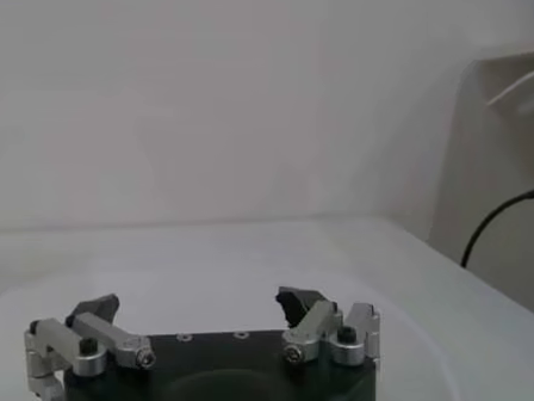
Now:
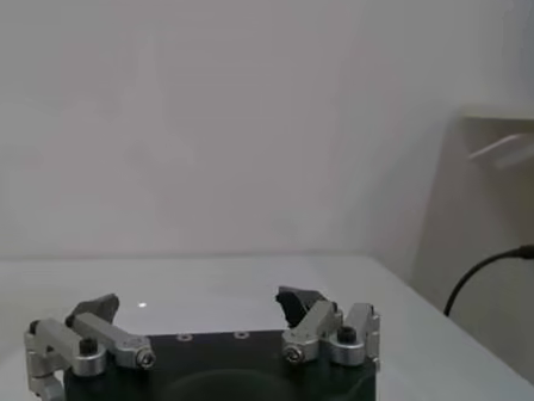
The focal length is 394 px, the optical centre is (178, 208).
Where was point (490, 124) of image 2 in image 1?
[509, 66]
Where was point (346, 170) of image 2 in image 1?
[354, 126]
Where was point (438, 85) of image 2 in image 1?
[450, 30]
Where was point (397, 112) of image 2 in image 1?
[406, 62]
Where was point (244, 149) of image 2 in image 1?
[246, 110]
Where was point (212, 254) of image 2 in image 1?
[219, 220]
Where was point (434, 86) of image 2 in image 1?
[446, 31]
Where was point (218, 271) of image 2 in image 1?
[223, 234]
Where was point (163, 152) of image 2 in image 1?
[164, 116]
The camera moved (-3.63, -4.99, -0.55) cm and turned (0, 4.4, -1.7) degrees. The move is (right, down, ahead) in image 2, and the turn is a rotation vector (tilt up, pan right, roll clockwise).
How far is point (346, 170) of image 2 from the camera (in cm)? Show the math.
In image 1: (354, 126)
Lens distortion: small
With the camera's turn undone = (354, 126) rotated by (0, -4.4, 1.7) degrees = (321, 133)
Shift in y = 133 - 170 = -37 px
Pixels from centre = 133 - 208 = -75 px
Depth = (focal length * move down - pixels from centre * move ahead) / shift = (394 * (-4.99) - (-75) * (-0.55)) / (-37) = (-1966.06 - 41.25) / (-37) = -2007.31 / (-37) = 54.3 cm
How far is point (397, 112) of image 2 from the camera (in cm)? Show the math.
In image 1: (406, 62)
Lens distortion: small
With the camera's turn undone = (406, 62) rotated by (0, -4.4, 1.7) degrees = (371, 74)
Shift in y = 74 - 112 = -38 px
Pixels from centre = 74 - 208 = -134 px
Depth = (focal length * move down - pixels from centre * move ahead) / shift = (394 * (-4.99) - (-134) * (-0.55)) / (-38) = (-1966.06 - 73.7) / (-38) = -2039.76 / (-38) = 53.7 cm
